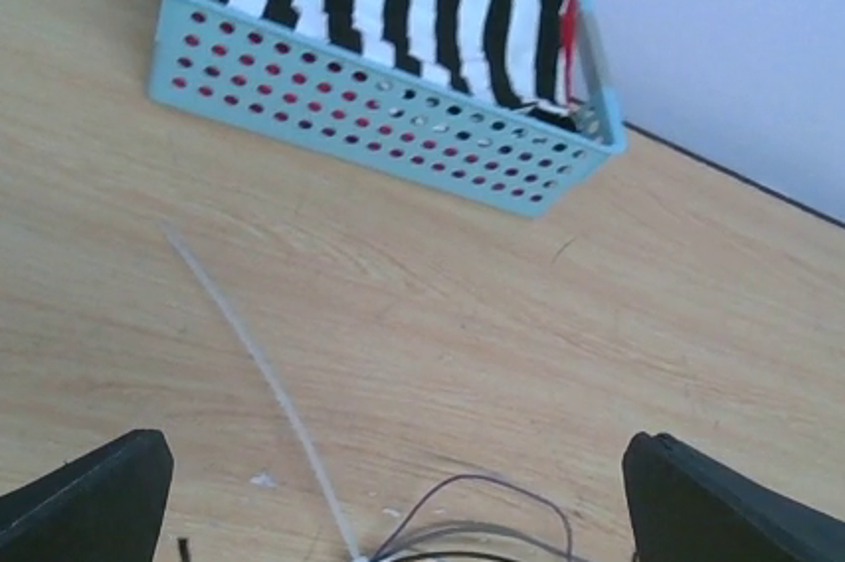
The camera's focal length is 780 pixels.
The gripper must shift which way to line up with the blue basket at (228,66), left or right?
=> My answer: left.
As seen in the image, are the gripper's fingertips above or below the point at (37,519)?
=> The gripper's fingertips appear above the point at (37,519) in the image.
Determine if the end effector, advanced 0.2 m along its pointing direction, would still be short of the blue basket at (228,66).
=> yep
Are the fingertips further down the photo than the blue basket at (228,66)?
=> Yep.
